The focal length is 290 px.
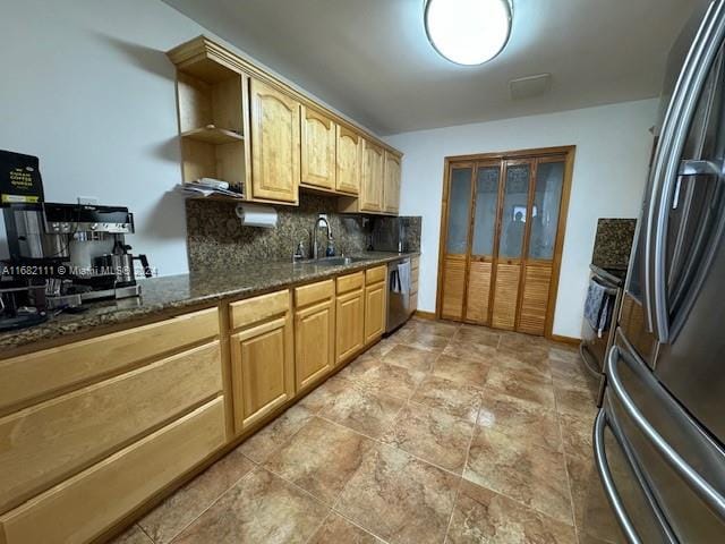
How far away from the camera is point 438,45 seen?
64.6 inches

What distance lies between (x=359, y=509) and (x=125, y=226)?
155cm

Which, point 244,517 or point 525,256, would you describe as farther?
point 525,256

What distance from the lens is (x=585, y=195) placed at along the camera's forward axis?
2824 millimetres

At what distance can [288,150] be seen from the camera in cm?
199

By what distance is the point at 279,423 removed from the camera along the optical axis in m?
1.75

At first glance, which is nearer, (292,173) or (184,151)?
(184,151)

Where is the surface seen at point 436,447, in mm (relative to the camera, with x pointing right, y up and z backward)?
(406, -958, -1584)

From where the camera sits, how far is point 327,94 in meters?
2.57

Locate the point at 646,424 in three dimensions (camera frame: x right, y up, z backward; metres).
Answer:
(0.61, -0.33, -0.62)

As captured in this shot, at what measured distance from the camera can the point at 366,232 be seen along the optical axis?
12.3ft

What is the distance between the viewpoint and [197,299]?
1208 mm

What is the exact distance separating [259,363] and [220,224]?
98 cm

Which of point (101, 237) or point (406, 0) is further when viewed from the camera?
point (406, 0)

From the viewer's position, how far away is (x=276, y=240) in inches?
95.0

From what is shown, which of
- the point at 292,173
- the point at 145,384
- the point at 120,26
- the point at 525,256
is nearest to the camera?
the point at 145,384

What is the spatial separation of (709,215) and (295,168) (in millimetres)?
1997

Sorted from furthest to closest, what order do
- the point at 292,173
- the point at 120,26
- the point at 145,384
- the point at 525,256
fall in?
the point at 525,256 > the point at 292,173 > the point at 120,26 > the point at 145,384

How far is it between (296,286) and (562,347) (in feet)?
9.15

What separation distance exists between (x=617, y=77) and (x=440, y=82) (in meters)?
1.30

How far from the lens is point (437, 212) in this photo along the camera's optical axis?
3.50m

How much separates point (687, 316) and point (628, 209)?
2853mm

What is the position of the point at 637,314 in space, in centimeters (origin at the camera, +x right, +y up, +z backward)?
(76, -12, -80)
